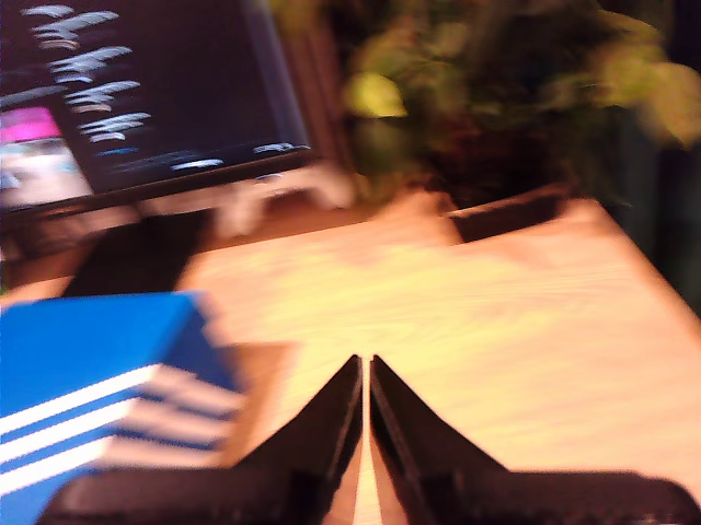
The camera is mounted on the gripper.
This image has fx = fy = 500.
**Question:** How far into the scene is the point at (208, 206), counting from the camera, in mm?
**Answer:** 706

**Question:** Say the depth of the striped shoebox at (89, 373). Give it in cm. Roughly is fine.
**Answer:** 33

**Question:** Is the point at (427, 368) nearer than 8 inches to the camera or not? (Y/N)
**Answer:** N.

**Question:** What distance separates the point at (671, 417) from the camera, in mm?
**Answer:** 329

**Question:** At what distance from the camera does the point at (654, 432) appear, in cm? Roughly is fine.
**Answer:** 32

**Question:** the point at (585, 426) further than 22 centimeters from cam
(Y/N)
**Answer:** Y.

